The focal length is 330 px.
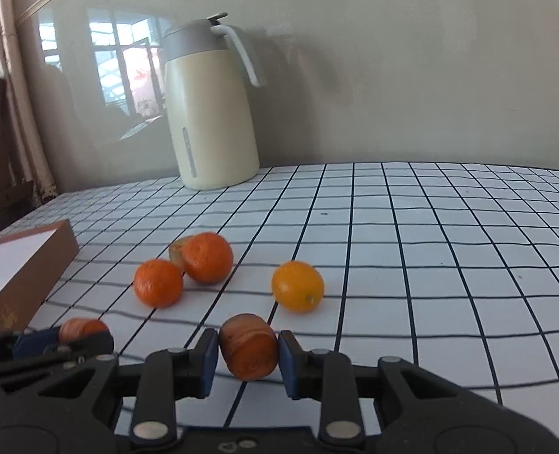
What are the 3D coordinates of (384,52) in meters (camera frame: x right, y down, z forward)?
(0.180, -0.295, 0.474)

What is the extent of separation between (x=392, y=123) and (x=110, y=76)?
0.581m

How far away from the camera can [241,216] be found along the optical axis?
386 mm

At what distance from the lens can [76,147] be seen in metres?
0.693

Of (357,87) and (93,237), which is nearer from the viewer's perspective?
(93,237)

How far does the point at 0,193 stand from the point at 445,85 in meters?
0.990

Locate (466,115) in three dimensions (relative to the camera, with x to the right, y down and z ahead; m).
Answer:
(0.327, -0.200, 0.479)

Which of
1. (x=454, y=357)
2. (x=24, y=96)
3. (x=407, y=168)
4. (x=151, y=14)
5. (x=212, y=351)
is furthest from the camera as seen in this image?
(x=24, y=96)

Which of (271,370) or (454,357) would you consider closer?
(271,370)

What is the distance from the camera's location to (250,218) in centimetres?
37.8

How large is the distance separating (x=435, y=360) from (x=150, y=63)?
672 millimetres

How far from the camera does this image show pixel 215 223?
0.382 m

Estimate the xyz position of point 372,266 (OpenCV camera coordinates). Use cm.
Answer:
(7.5, 3.1, 25.5)

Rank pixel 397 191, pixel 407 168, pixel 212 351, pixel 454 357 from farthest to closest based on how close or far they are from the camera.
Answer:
pixel 407 168 → pixel 397 191 → pixel 454 357 → pixel 212 351

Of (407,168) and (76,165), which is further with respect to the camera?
(76,165)

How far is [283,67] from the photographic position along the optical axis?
52.5 centimetres

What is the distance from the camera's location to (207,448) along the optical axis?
1.90 inches

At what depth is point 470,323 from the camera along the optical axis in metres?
0.179

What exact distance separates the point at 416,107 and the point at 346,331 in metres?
0.453

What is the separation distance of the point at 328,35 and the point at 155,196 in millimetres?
406

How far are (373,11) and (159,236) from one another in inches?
19.25

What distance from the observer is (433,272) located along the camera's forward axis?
23.5 cm

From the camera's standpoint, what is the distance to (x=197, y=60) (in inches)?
16.77
